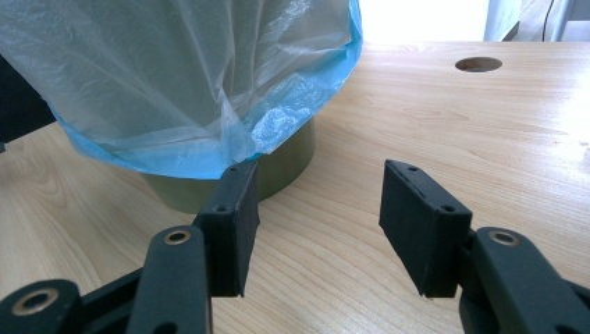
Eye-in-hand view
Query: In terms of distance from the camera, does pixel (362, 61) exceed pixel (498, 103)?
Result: Yes
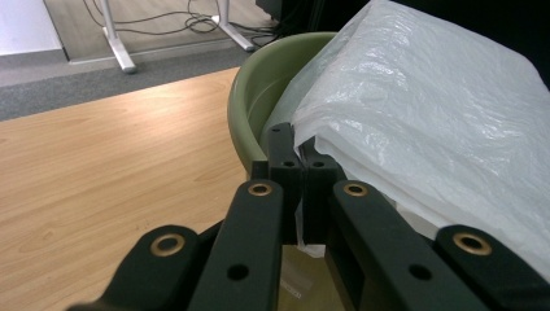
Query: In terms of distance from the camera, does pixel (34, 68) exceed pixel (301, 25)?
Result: No
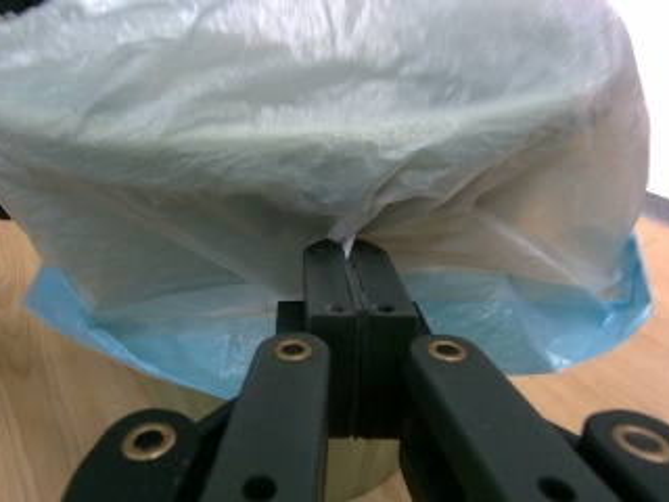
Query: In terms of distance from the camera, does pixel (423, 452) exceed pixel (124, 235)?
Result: No
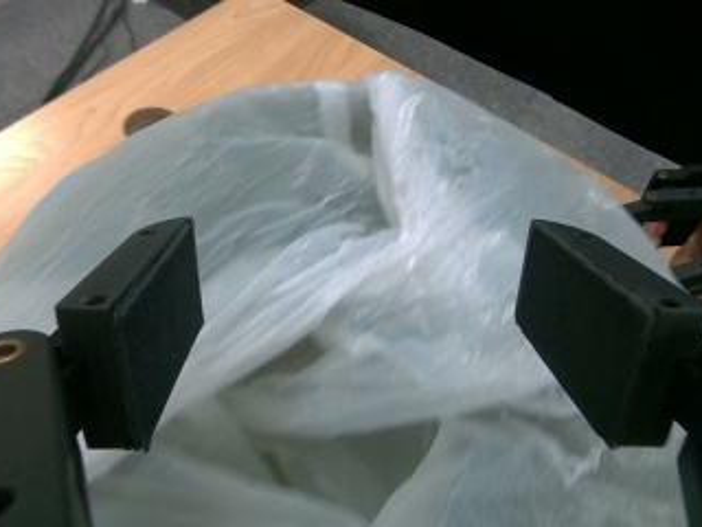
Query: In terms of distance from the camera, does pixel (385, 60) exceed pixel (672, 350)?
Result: Yes
